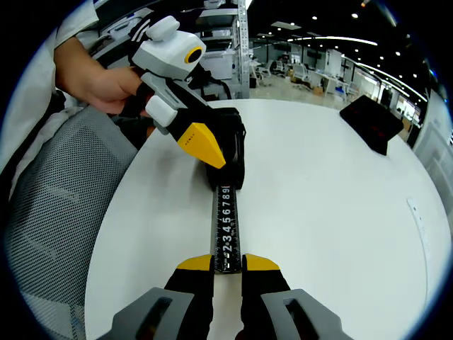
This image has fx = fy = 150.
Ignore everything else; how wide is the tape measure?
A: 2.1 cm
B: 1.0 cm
A

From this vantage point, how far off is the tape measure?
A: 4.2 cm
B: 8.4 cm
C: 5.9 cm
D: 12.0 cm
D

